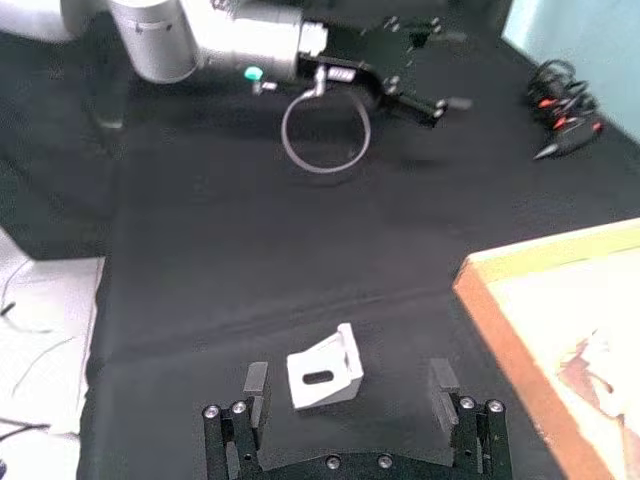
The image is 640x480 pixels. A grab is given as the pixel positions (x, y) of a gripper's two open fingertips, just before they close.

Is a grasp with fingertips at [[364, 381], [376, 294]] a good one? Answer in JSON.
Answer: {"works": false, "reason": "finger_hits_object"}

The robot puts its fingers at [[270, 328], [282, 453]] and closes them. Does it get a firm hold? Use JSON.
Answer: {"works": false, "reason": "misses"}

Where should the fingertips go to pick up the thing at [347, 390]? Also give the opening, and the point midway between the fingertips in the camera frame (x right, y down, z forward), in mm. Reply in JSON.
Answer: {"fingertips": [[318, 329], [348, 419]], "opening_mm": 62, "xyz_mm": [9, 85, 256]}

